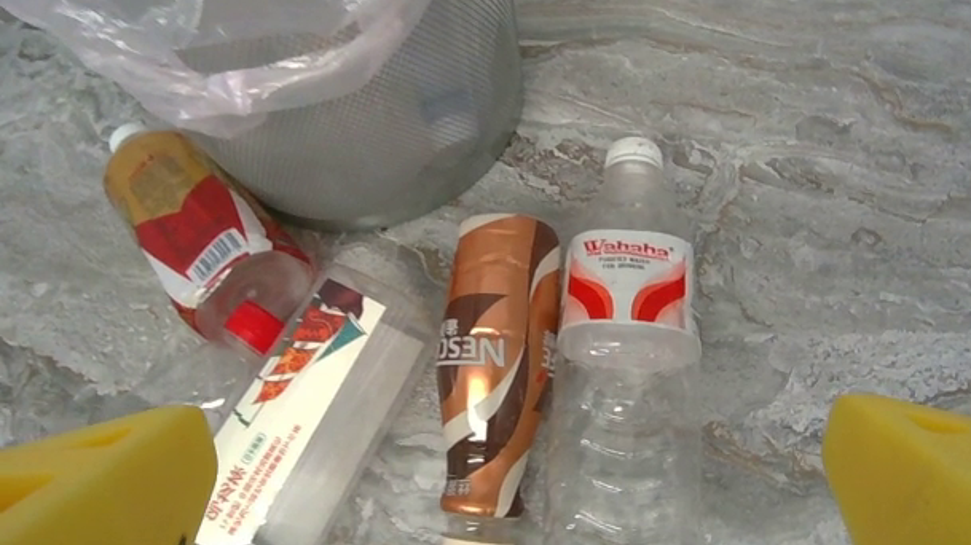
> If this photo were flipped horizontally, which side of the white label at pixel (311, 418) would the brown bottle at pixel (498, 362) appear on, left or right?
left
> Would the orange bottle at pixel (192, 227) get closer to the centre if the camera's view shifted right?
no
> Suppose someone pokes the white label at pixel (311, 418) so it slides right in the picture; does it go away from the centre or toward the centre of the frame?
toward the centre
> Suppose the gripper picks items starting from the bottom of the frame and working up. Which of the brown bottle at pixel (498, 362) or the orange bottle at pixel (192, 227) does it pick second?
the orange bottle
